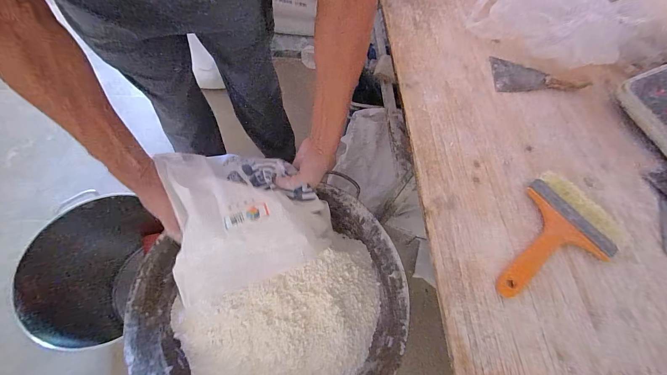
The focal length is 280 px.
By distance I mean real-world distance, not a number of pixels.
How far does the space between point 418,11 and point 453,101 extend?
253mm

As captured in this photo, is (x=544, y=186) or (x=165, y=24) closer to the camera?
(x=544, y=186)

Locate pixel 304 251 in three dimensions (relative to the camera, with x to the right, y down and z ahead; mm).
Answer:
(-48, 105, 461)

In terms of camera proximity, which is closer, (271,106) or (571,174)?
(571,174)

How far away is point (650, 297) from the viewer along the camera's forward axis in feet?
1.194

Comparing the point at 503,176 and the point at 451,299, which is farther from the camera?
the point at 503,176

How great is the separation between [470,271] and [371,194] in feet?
1.670

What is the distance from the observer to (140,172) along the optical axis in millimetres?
446

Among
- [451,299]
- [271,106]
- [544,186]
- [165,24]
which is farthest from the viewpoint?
[271,106]

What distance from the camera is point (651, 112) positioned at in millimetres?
481

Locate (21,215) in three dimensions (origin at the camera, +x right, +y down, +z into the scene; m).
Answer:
(-1.148, 0.101, 1.041)

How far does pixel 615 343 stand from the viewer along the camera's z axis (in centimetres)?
33.7

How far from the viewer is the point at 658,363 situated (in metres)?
0.326

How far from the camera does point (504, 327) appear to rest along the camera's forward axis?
0.333m

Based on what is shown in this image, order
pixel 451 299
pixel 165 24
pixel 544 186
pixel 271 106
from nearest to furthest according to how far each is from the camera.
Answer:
pixel 451 299 < pixel 544 186 < pixel 165 24 < pixel 271 106

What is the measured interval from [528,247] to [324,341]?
39.1 cm

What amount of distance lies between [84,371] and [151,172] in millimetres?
926

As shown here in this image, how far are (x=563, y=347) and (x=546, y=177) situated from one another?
23.0cm

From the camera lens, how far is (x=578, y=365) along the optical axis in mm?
320

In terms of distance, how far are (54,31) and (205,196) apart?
266 mm

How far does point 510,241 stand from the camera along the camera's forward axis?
38.7 centimetres

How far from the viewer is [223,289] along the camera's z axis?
16.50 inches

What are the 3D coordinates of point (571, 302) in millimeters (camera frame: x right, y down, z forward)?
(301, 145, 358)
